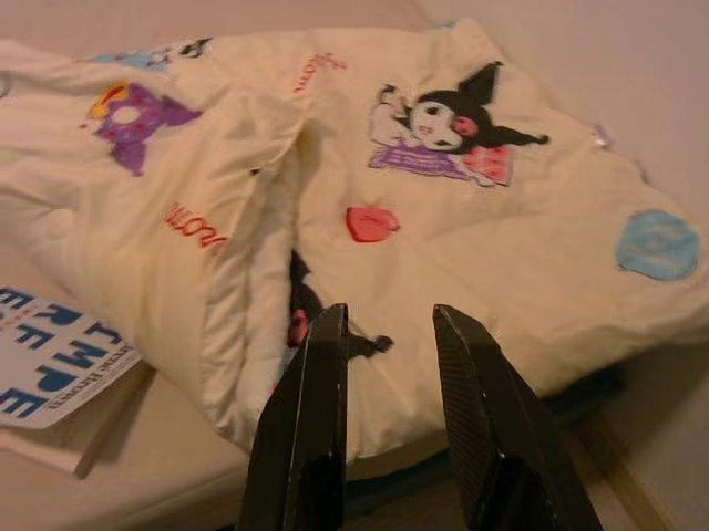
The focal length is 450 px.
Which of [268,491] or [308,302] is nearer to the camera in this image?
[268,491]

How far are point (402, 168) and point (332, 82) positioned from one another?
6.93 inches

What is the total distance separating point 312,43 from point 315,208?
1.116 feet

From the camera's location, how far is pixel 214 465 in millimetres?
422

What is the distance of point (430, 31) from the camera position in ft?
2.710

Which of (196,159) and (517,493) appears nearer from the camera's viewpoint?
(517,493)

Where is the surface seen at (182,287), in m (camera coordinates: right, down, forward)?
(-0.157, 0.021, 0.416)

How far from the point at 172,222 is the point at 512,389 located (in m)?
0.432

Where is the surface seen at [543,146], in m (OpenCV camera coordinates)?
(0.263, -0.163, 0.627)

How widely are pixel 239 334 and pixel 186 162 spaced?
0.743 ft

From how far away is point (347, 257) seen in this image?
0.508 meters

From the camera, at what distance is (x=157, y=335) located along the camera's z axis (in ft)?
1.393

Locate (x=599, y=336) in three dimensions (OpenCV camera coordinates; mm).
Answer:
(246, 73, 454)

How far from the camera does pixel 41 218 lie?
487mm

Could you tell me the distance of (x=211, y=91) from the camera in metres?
0.551

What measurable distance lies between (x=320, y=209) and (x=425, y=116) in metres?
0.262

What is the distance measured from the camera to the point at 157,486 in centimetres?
41.2

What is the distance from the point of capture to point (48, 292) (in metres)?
0.512

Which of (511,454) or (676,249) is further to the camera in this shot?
(676,249)

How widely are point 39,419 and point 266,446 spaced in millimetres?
410

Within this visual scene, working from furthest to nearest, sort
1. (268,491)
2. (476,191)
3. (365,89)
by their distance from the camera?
(365,89) → (476,191) → (268,491)

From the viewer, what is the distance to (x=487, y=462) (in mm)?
71

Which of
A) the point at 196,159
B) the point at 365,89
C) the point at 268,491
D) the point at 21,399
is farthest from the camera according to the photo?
the point at 365,89
